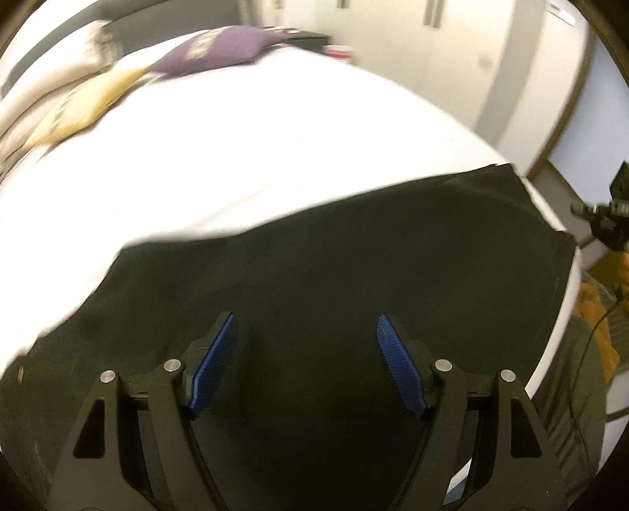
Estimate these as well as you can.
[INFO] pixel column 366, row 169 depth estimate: 31.2 cm
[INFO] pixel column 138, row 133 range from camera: 40.5 cm
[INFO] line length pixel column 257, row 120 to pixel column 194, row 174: 16.0 cm
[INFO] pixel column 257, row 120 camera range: 38.6 cm
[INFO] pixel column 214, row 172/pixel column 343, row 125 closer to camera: pixel column 214, row 172
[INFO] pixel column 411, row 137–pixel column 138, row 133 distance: 56.9 cm
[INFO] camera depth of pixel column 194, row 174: 31.8 cm
